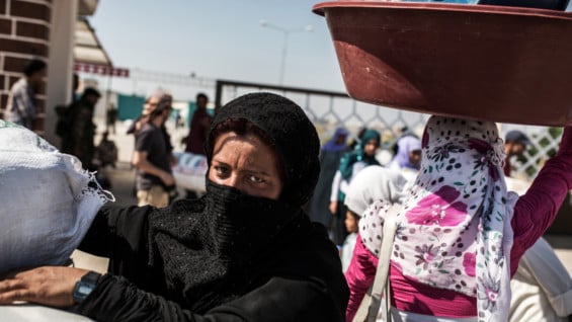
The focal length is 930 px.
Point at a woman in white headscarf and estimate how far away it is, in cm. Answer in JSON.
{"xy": [368, 195], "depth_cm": 477.9}
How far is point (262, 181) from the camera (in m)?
3.151
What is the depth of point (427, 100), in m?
3.609
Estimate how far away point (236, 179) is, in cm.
314.4
